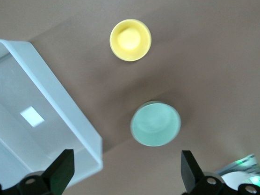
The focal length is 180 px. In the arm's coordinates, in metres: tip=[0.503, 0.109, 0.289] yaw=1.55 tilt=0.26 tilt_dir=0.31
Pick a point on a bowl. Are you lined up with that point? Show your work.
Bowl: at (156, 124)
Going straight down, the gripper lands at: (124, 70)
Offset right in the picture ≈ 0.079 m
Offset up in the picture ≈ -0.159 m
Picture right, in the arm's axes = (cos(yaw), sin(yaw)) = (cos(1.55), sin(1.55)) = (0.021, 1.000)
Picture up, in the arm's axes = (-sin(yaw), cos(yaw)) = (-1.000, 0.021)
Move = offset right × picture right + offset up × picture up = 0.079 × (0.021, 1.000) + (-0.159) × (-1.000, 0.021) = (0.161, 0.076) m
Goal = tip + move = (0.503, 0.109) + (0.161, 0.076) = (0.664, 0.185) m
Distance to move = √(0.161² + 0.076²) = 0.178 m
Lined up (within 0.02 m)? 0.178 ≥ 0.02, so no
